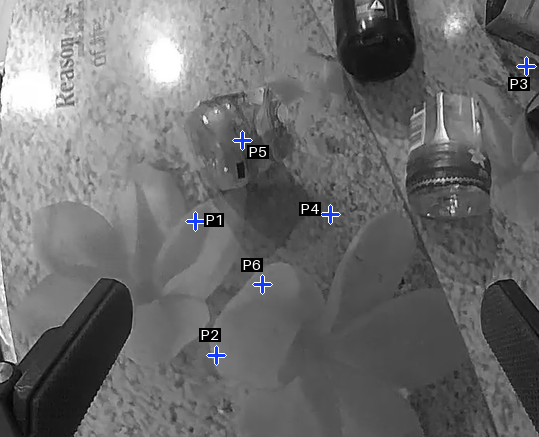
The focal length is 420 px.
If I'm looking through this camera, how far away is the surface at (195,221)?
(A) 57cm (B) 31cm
B
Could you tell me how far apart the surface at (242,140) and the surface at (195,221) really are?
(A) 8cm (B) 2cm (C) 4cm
A
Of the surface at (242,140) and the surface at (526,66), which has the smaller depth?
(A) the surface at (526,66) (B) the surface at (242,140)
B
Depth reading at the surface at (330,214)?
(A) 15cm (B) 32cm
B
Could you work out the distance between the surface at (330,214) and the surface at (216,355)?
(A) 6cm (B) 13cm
B
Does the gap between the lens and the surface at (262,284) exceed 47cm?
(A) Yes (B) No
B
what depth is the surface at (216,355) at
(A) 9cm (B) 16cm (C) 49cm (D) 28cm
D
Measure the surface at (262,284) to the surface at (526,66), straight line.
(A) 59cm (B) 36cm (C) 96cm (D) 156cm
B
